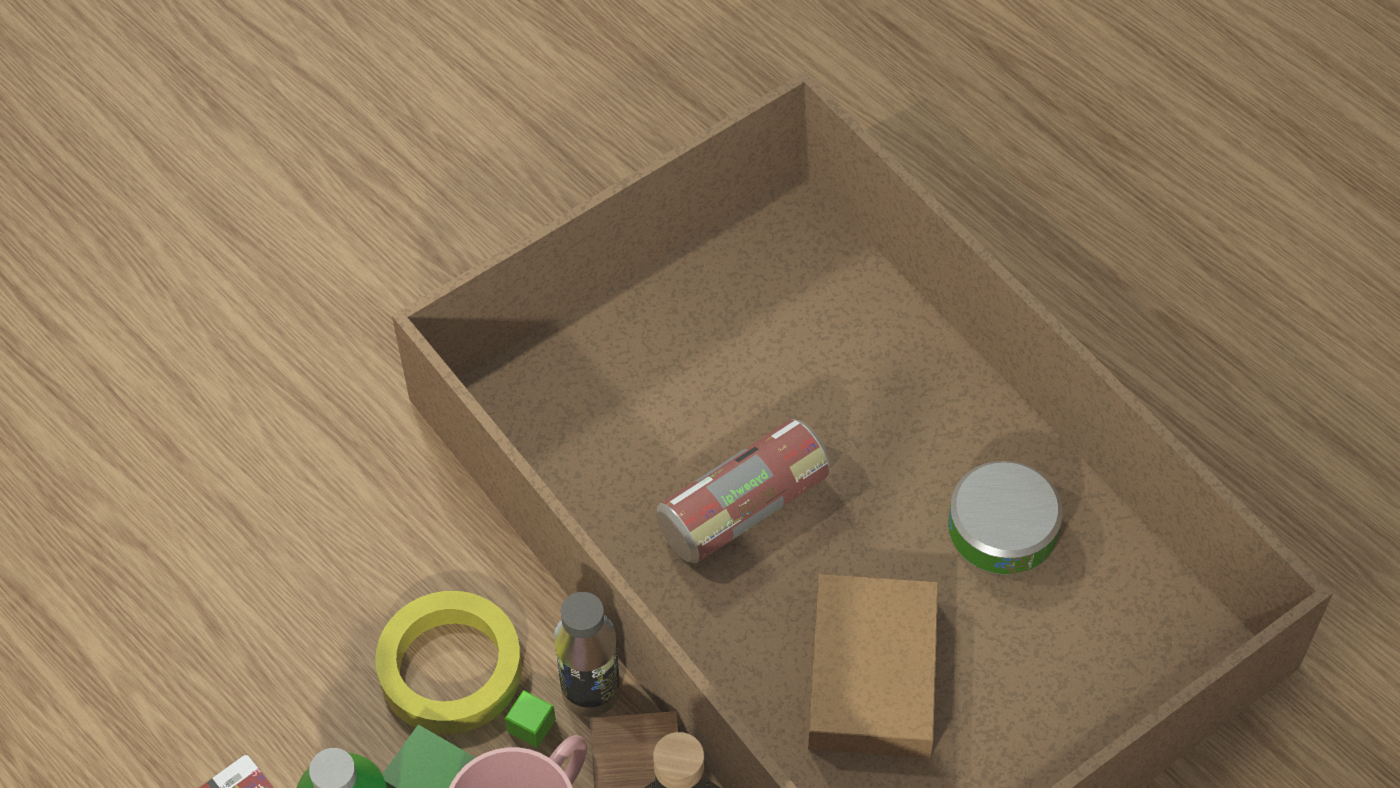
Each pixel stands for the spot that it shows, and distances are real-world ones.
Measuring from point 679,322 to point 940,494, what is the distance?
26.2 centimetres

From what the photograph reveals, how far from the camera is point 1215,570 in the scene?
5.859 feet

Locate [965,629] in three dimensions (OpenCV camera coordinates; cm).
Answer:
(20.0, 17.7, 179.4)

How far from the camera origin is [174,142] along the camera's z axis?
2059 millimetres

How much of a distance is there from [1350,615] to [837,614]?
39.1 centimetres

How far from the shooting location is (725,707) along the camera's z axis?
163.3 cm

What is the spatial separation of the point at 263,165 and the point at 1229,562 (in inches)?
34.50

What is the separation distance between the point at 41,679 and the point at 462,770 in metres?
0.358

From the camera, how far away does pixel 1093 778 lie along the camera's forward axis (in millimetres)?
1618

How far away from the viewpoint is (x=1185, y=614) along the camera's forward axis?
179.9 centimetres

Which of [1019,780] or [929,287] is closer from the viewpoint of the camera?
[1019,780]

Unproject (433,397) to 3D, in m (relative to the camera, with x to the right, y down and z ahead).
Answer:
(-0.206, 0.003, 1.840)

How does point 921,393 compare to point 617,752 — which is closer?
point 617,752

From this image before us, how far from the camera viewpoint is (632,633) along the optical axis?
171.3 centimetres

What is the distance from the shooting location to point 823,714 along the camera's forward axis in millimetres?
1723

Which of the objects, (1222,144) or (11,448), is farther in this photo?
(1222,144)

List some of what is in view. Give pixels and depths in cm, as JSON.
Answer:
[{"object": "bottle", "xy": [587, 656], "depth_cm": 168.4}]

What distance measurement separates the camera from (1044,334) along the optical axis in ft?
5.954
